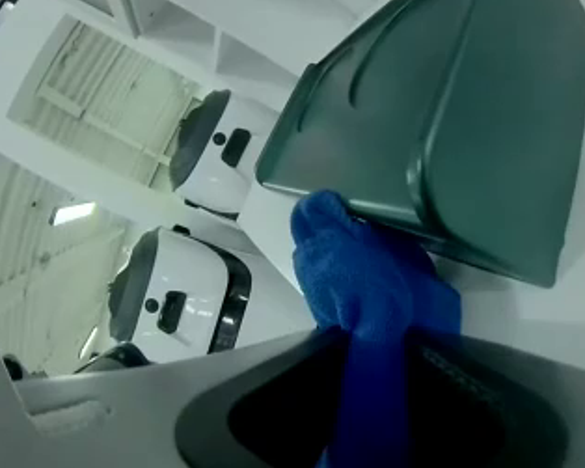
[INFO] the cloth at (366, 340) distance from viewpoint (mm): 97
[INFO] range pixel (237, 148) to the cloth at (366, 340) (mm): 1182
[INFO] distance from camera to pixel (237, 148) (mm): 1182
